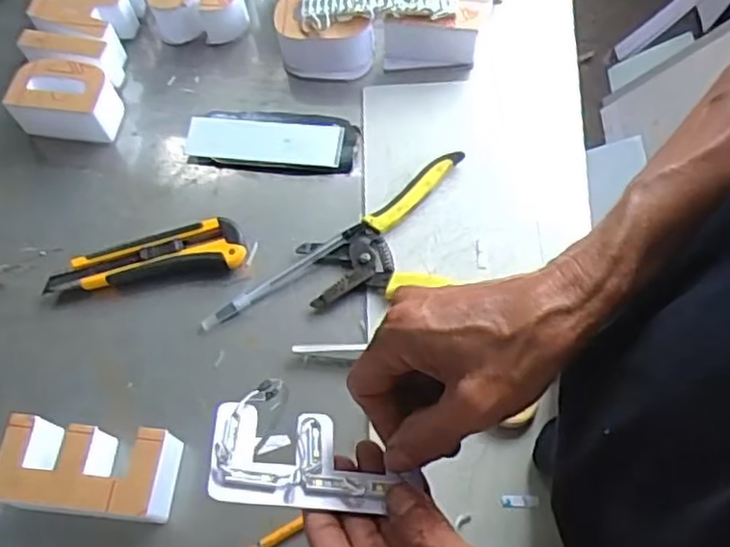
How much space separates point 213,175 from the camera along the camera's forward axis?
1.958ft

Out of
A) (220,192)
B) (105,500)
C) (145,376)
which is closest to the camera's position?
(105,500)

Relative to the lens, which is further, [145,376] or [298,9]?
[298,9]

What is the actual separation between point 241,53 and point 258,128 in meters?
0.107

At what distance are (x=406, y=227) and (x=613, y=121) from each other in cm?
105.9

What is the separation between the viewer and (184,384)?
0.522 meters

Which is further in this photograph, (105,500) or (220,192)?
(220,192)

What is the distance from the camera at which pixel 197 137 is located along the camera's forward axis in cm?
60.7

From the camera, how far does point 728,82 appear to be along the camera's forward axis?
0.353 m

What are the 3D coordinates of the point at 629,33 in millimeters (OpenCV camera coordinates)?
(605, -550, 1592)

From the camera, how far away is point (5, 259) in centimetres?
56.3

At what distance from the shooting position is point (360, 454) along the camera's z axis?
0.371 metres

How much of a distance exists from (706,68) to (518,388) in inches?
51.12

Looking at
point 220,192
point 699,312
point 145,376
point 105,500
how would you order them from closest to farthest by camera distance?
point 699,312 → point 105,500 → point 145,376 → point 220,192

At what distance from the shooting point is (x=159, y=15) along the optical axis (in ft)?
2.147

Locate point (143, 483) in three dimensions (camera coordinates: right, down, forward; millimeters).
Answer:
(-144, 136, 450)

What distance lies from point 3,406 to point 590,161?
4.055 ft

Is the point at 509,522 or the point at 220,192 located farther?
the point at 220,192

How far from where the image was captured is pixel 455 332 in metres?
0.317

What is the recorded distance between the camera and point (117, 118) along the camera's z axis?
24.79 inches

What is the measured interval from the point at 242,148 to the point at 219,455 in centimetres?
32.9

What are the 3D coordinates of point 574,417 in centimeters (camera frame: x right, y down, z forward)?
(11.0, 7.5, 36.4)

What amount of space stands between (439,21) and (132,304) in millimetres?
352
